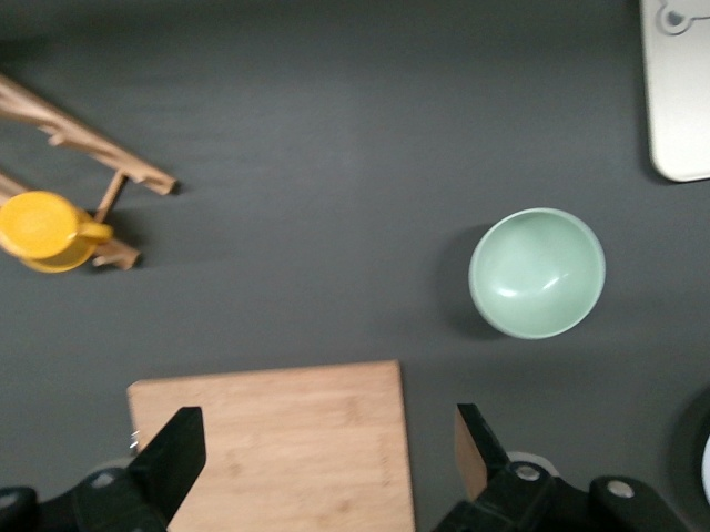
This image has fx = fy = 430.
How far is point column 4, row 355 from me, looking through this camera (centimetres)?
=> approximately 54.1 cm
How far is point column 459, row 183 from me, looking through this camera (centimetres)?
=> approximately 48.8 cm
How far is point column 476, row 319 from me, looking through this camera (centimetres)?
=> approximately 50.4 cm
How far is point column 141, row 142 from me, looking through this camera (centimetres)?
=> approximately 50.1 cm
